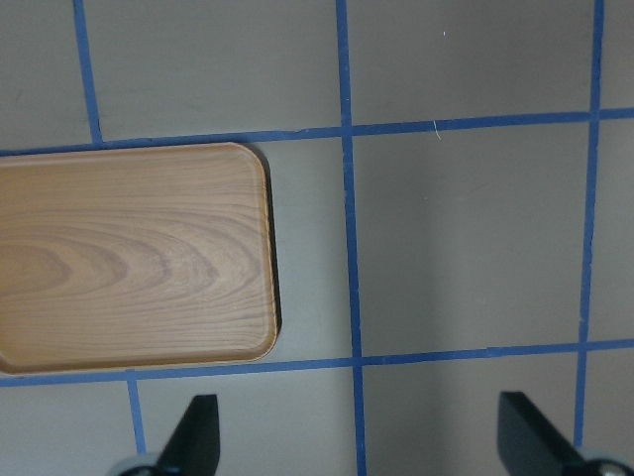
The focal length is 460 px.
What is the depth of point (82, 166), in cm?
44.5
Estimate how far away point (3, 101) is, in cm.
43.5
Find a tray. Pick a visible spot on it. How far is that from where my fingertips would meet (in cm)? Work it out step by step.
Where the fingertips would meet: pixel (355, 404), depth ≈ 16.0 cm
Tray: pixel (137, 260), depth ≈ 46.3 cm
Ahead = object depth − fingertip depth = 46.3 − 16.0 = 30.3 cm
Right of the fingertips ≈ -19.8 cm
Down from the fingertips ≈ -3.5 cm
Straight-line distance = √(ahead² + right² + down²) = √(30.3² + (-19.8)² + (-3.5)²) = 36.4 cm
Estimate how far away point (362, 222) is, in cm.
46.1
